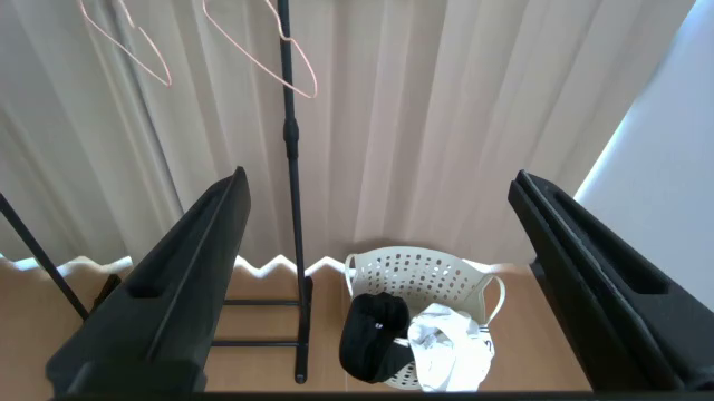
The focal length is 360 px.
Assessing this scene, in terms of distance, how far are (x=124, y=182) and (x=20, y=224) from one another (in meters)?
0.28

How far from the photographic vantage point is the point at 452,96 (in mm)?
1009

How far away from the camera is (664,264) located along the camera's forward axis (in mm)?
996

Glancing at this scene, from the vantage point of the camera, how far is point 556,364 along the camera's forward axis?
128.8 centimetres

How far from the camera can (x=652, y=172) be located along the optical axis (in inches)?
40.53

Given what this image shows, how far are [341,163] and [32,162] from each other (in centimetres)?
91.6

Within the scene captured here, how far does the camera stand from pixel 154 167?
1.08 meters

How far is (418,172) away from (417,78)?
0.31 metres

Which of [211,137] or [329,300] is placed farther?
[329,300]

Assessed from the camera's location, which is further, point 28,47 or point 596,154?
point 596,154

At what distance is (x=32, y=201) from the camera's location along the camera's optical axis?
3.851 feet

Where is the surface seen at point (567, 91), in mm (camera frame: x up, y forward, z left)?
(309, 1028, -596)

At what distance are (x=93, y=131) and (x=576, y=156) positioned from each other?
1.48 metres

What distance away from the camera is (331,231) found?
142.6 centimetres

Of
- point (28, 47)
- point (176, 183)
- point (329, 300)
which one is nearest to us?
point (28, 47)

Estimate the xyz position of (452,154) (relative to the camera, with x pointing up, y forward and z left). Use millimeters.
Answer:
(146, 1147, -300)

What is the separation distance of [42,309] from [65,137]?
28.15 inches

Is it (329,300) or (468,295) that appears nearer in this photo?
(468,295)

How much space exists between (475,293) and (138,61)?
1138 millimetres

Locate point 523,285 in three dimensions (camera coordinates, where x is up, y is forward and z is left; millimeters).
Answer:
(-361, 1539, -707)

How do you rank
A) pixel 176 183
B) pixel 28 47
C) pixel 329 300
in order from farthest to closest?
pixel 329 300
pixel 176 183
pixel 28 47

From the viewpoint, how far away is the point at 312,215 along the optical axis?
1.32 metres

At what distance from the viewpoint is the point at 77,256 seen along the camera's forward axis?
4.479ft
